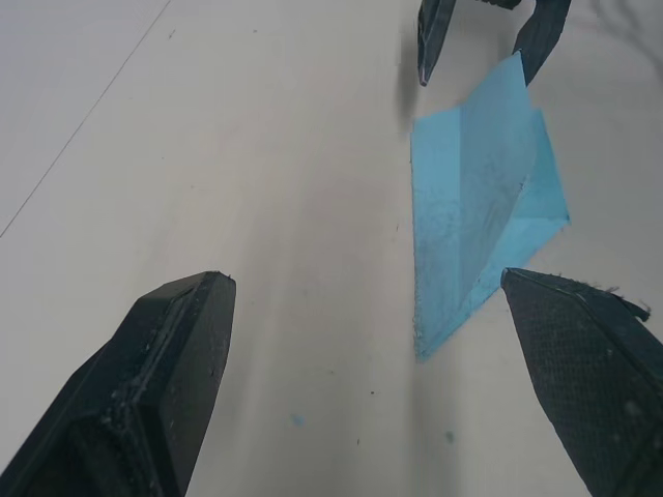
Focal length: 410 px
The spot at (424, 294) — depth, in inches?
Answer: 7.4 in
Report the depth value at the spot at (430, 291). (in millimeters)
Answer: 187 mm
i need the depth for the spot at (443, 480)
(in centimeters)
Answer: 14.8 cm
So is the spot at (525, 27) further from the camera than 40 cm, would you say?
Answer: nope
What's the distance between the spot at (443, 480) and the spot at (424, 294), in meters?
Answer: 0.075 m
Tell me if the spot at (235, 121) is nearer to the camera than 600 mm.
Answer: yep
